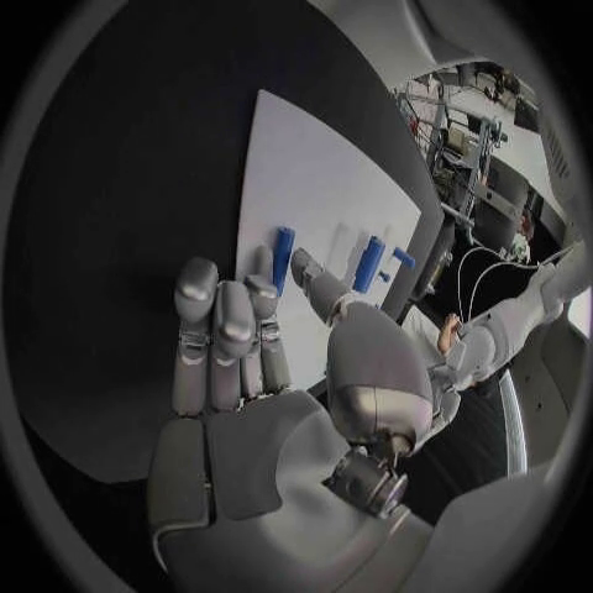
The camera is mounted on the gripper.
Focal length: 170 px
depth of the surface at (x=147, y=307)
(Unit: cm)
It's about 9.6 centimeters away.
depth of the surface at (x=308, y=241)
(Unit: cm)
It's about 14.9 centimeters away.
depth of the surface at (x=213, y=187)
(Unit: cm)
It's about 8.9 centimeters away.
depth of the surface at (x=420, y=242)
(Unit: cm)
It's about 38.3 centimeters away.
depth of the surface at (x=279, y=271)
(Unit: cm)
It's about 13.5 centimeters away.
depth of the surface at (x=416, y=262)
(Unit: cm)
It's about 44.4 centimeters away.
